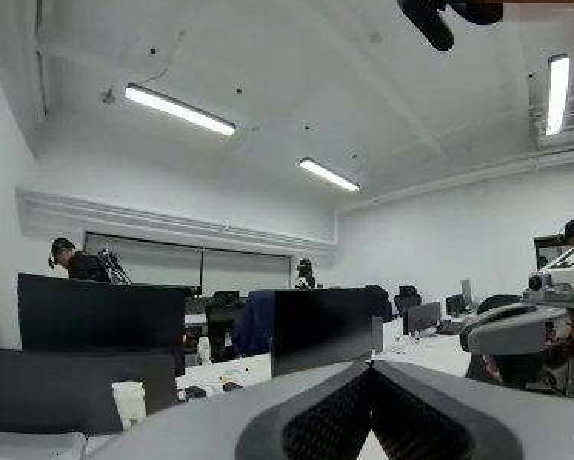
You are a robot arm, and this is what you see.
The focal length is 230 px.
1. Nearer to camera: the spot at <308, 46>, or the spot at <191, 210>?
spot at <308, 46>
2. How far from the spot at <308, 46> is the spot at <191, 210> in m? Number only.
2.80
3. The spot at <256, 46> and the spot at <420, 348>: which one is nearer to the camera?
spot at <420, 348>
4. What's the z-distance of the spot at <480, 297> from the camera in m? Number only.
2.53
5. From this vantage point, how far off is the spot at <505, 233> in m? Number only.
2.40
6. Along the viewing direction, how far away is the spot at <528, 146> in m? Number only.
2.19
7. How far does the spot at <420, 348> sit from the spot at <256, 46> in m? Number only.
3.17
